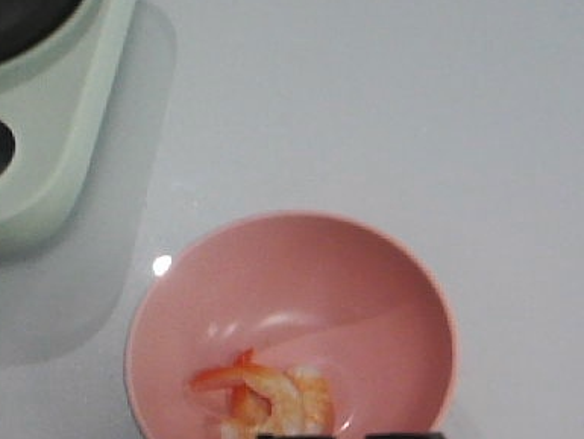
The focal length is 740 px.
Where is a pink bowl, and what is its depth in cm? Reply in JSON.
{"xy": [316, 290], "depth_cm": 36.1}
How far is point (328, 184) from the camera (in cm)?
42.2
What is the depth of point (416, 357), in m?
0.335
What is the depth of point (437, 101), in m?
0.454
